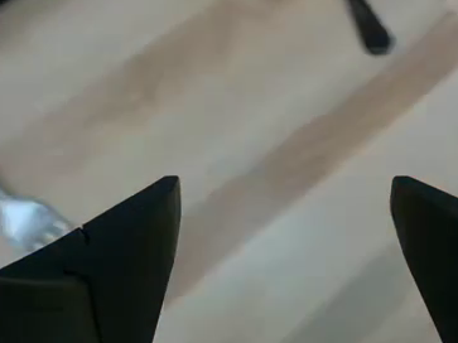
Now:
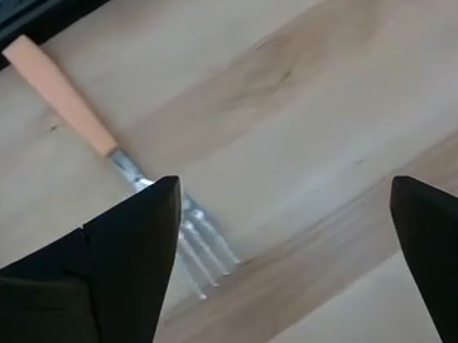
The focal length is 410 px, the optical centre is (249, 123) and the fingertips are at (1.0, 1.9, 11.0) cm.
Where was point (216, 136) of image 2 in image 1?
[82, 149]
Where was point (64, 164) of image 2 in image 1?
out of view
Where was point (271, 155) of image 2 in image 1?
[135, 163]
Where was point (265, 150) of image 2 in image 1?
[129, 159]
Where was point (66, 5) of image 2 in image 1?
out of view
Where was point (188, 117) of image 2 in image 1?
[54, 133]
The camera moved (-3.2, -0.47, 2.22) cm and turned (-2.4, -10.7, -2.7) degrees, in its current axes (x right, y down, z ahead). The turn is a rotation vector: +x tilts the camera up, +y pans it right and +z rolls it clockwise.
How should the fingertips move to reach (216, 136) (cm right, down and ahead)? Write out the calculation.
Match in image 1: (82, 149)
Lens distortion: small
Without the rotation = (82, 149) rotated by (2.4, 10.7, 2.7) degrees = (165, 125)
Disparity in x = 165 − 216 = -51 px
Pixels from centre = 165 − 249 = -84 px
Depth = (focal length × move right − pixels from centre × move ahead) ÷ disparity = (410 × (-3.2) − (-84) × 2.22) ÷ (-51) = (-1312 − (-186.48)) ÷ (-51) = -1125.52 ÷ (-51) = 22.1 cm
Right of the camera = (x − centre x) × depth ÷ focal length = (216 − 249) × 22.1 ÷ 410 = -1.8 cm
Down from the camera = (y − centre y) × depth ÷ focal length = (136 − 123) × 22.1 ÷ 410 = 0.7 cm
Offset = (right, down, depth) − fingertips = (-1.8, 0.7, 22.1) − (1.0, 1.9, 11.0) = (-2.8, -1.2, 11.1) cm
Between the fingers? no
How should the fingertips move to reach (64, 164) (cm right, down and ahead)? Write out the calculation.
Match in image 1: out of view, so can't triangulate
Depth ≈ 22.8 cm
Right of the camera = (x − centre x) × depth ÷ focal length = (64 − 249) × 22.8 ÷ 410 = -10.3 cm
Down from the camera = (y − centre y) × depth ÷ focal length = (164 − 123) × 22.8 ÷ 410 = 2.3 cm
Offset = (right, down, depth) − fingertips = (-10.3, 2.3, 22.8) − (1.0, 1.9, 11.0) = (-11.3, 0.4, 11.8) cm
Between the fingers? no
